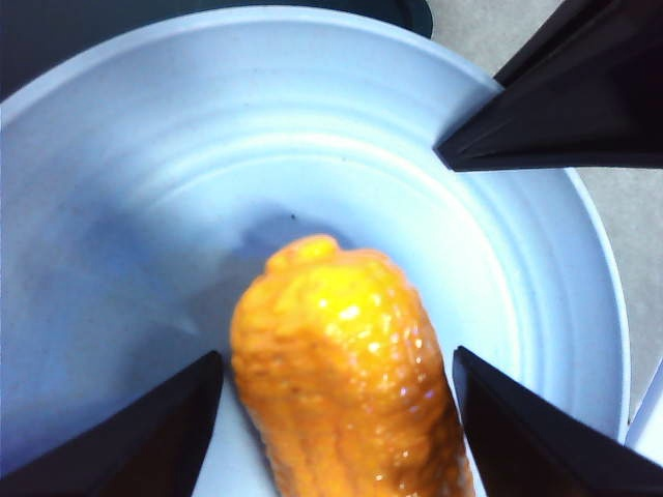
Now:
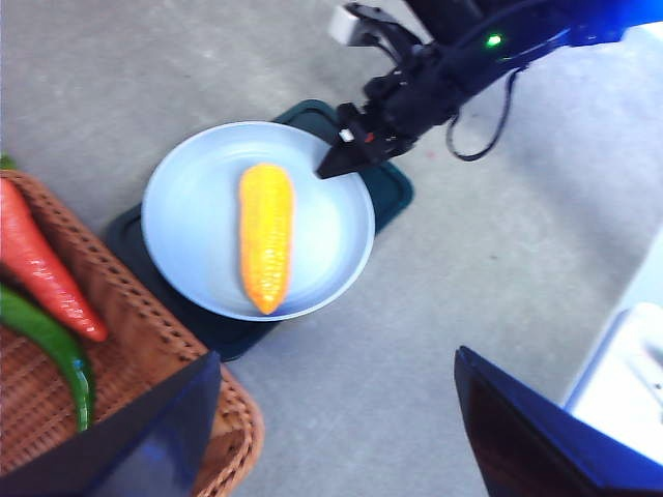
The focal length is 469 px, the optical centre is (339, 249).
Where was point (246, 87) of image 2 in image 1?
out of view
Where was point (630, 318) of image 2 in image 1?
out of view
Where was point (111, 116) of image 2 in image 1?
out of view
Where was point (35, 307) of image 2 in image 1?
out of view
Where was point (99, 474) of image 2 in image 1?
on the gripper
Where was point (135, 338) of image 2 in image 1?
out of view
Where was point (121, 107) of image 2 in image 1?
out of view
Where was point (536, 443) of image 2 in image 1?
on the gripper
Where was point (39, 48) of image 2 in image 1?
out of view
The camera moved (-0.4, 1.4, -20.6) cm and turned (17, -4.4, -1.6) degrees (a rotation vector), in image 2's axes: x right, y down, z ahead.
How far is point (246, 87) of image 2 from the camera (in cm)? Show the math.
Same point in image 1: out of view, so can't triangulate
Depth ≈ 51.4 cm
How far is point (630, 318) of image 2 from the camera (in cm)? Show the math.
Same point in image 1: out of view, so can't triangulate
Depth ≈ 48.6 cm
